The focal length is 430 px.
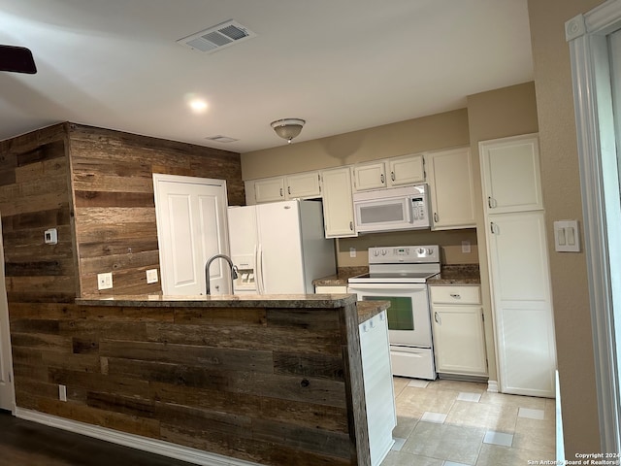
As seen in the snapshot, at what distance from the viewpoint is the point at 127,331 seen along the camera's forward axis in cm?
292

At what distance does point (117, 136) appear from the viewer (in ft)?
11.6

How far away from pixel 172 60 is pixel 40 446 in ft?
9.17

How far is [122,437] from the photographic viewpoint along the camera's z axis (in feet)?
9.80

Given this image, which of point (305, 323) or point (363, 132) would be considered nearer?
point (305, 323)

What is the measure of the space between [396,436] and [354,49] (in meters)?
2.40

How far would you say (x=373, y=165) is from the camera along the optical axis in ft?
13.7

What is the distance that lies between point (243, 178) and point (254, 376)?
116 inches

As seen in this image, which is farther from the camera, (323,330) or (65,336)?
(65,336)

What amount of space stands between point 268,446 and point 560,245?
1.83 m

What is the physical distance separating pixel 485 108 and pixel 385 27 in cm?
156

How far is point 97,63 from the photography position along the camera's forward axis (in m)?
2.23

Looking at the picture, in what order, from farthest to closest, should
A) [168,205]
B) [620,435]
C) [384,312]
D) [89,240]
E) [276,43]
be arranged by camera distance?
[168,205] > [89,240] > [384,312] > [276,43] > [620,435]

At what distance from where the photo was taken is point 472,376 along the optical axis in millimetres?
3611

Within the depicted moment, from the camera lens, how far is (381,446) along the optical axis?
99.2 inches

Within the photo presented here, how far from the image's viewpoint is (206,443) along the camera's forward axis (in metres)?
2.61

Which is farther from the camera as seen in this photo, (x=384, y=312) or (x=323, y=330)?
(x=384, y=312)

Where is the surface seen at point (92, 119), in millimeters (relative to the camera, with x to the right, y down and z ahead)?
(-1622, -842, 3193)

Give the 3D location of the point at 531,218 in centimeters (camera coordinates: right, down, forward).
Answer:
(162, -10, 315)

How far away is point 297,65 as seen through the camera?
2488mm

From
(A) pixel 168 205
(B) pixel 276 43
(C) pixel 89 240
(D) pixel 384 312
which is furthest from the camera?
(A) pixel 168 205

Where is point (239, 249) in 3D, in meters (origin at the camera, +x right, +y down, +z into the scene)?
(-0.75, 0.18, 4.52)

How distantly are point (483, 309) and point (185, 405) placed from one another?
7.72 ft
